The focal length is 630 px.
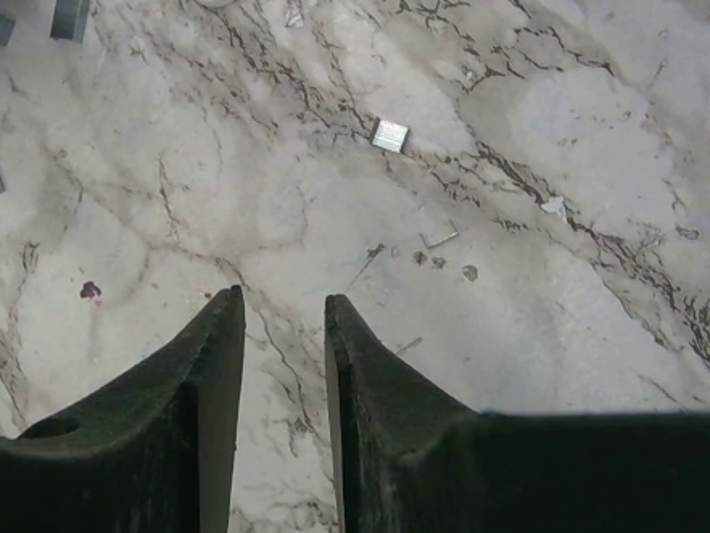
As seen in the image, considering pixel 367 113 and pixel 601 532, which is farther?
pixel 367 113

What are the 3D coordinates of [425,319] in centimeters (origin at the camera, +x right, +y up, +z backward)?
(2.6, -1.9, -23.7)

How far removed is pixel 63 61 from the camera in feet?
0.85

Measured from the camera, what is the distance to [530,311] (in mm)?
231

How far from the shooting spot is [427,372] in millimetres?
237

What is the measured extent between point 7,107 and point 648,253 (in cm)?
26.6

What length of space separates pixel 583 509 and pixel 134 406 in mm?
64

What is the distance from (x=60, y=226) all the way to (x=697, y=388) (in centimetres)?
25.1

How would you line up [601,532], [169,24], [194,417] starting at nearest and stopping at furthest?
[601,532], [194,417], [169,24]

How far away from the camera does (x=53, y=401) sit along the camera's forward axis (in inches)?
10.36

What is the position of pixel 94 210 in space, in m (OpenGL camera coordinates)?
(-0.110, 0.024, -0.258)

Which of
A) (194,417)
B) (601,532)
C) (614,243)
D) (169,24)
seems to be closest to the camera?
(601,532)

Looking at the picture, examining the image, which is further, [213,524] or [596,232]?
[596,232]

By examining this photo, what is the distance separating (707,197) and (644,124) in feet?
0.10

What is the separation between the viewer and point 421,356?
238 millimetres

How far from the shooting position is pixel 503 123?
0.758 feet

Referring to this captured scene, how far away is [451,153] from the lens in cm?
23.4

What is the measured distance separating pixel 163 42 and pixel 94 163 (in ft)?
0.19

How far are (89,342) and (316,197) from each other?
11.4cm

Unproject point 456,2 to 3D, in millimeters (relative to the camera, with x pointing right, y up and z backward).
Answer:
(38, 99, -233)

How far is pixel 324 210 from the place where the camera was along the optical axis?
242mm

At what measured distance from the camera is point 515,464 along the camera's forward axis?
0.03 metres

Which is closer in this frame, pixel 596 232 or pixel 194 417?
pixel 194 417
